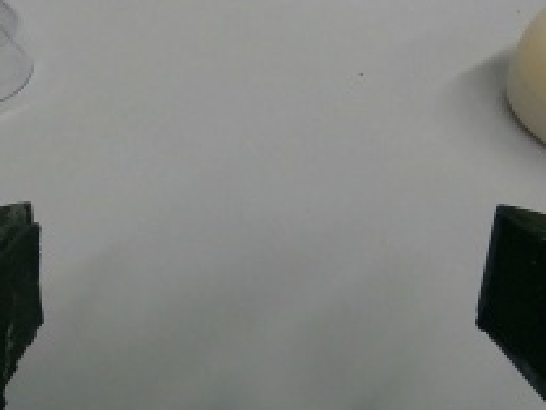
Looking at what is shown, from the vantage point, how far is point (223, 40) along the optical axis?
23.9 centimetres

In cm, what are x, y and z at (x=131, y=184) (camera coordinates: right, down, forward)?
(-4.7, -0.7, 18.6)

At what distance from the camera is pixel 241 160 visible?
199mm

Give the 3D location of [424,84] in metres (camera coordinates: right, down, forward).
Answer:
(0.060, -0.049, 0.236)

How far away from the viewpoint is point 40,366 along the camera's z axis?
14.5 cm

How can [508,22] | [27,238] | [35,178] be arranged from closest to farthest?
[27,238] < [35,178] < [508,22]

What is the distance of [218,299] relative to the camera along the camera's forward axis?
0.539 ft

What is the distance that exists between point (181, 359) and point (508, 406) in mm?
87

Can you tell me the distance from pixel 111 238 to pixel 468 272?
11.1cm

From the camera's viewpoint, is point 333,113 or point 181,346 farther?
point 333,113

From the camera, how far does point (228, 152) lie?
0.20 meters

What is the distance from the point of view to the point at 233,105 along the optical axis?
0.706 ft

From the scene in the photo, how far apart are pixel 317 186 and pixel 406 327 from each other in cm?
5.5

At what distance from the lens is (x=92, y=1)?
247 mm

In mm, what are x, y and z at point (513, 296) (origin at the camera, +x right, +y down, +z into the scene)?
(38, 14, 95)

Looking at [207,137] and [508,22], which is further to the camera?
[508,22]

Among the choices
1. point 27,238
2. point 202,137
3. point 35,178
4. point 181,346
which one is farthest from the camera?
point 202,137

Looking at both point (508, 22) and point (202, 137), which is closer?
point (202, 137)

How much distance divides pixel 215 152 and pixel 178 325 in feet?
0.22

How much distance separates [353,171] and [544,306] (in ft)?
0.39

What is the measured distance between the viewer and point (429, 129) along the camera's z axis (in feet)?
0.72

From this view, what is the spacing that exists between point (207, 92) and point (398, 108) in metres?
0.07

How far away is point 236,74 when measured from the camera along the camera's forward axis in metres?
0.23
